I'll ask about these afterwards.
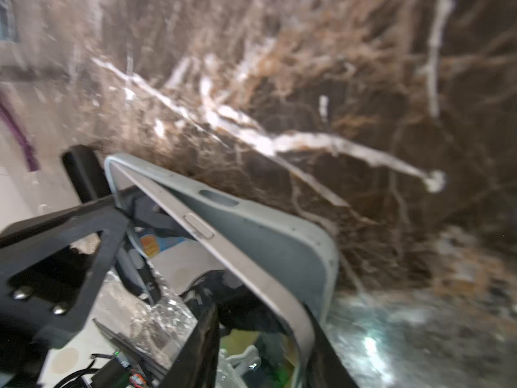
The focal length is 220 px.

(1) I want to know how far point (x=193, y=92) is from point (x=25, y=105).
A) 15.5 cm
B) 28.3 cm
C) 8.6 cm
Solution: B
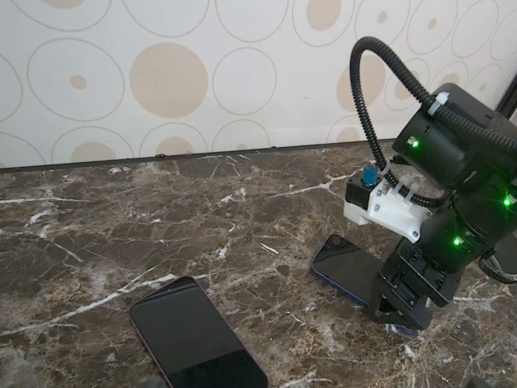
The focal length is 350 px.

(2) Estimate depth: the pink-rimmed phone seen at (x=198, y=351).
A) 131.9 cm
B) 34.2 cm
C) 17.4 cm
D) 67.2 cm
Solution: B
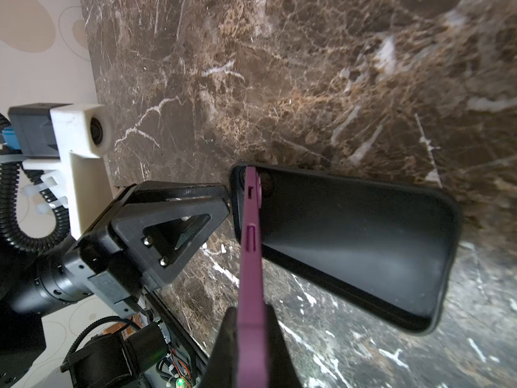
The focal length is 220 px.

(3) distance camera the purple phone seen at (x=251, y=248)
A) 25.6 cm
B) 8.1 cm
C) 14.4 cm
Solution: B
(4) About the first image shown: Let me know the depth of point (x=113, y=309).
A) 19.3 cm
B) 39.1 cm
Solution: B
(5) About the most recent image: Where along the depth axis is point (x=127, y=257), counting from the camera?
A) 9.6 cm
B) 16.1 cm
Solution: B
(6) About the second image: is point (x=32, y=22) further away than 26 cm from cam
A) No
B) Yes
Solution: B
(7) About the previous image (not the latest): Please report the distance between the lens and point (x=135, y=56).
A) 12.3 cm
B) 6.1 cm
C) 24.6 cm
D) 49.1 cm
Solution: D
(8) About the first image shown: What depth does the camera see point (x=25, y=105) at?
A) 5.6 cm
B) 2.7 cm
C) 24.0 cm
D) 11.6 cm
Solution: C
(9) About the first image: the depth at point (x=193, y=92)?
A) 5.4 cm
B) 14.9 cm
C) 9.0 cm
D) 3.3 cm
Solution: C
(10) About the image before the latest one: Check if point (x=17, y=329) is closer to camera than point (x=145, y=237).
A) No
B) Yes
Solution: B
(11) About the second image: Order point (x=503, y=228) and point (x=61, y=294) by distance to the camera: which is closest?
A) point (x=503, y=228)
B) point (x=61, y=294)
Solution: A
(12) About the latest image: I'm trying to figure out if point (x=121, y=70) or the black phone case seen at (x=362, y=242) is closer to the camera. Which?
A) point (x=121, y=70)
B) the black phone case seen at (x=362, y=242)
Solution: B
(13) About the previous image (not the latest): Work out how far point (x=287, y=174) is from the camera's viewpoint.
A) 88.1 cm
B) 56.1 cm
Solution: B
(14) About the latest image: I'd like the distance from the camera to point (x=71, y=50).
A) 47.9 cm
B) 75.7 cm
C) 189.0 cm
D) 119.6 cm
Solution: A
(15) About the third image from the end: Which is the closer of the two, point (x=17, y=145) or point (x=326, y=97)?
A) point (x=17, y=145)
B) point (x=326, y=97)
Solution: B
